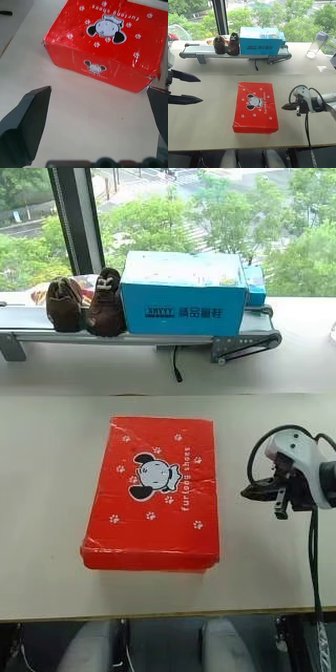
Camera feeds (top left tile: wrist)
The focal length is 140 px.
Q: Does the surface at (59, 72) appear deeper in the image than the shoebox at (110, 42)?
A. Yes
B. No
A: A. Yes
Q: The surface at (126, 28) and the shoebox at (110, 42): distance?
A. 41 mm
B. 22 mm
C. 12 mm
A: A. 41 mm
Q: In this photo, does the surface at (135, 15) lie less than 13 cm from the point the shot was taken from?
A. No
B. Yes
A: A. No
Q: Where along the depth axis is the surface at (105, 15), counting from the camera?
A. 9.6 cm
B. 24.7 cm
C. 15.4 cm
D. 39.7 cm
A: B. 24.7 cm
